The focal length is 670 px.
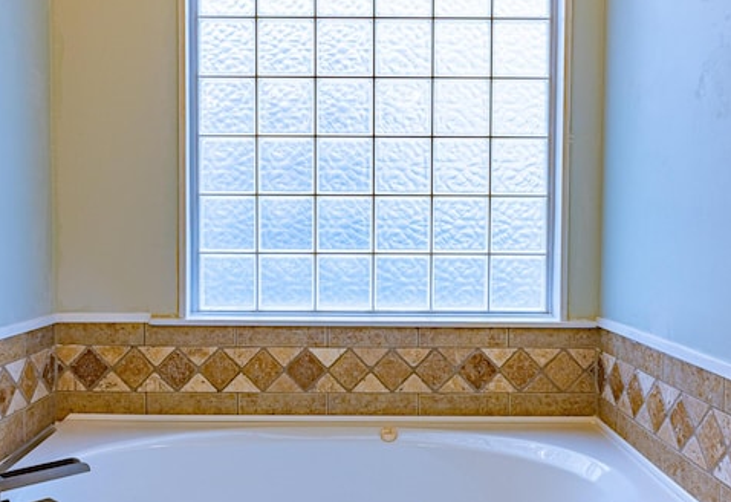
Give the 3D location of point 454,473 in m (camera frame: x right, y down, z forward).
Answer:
(0.28, 0.68, 2.05)

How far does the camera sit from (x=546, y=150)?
88.1 inches

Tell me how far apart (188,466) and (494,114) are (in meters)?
1.51

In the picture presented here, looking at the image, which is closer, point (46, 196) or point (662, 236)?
point (662, 236)

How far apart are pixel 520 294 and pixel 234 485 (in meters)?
1.12

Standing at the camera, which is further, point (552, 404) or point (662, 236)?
point (552, 404)

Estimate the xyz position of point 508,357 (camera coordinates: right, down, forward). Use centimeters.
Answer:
(47, 35, 217)

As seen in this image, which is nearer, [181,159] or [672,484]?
[672,484]

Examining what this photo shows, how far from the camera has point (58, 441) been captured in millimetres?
2046

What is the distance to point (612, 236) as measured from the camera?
2.07m

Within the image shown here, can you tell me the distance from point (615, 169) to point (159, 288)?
1505 millimetres

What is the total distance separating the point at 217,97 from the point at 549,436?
61.2 inches

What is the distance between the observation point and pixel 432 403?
2.19 m

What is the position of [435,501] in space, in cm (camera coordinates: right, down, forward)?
(22, 77, 205)

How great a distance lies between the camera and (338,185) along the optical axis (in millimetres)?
2279

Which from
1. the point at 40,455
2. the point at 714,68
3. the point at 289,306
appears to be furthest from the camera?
the point at 289,306

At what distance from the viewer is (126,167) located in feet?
7.16

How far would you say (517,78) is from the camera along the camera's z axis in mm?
2254

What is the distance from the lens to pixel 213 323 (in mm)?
2191

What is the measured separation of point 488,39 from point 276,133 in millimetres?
795

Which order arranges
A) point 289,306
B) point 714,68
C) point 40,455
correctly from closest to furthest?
point 714,68, point 40,455, point 289,306

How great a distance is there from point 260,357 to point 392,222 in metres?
0.63

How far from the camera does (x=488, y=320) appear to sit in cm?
217
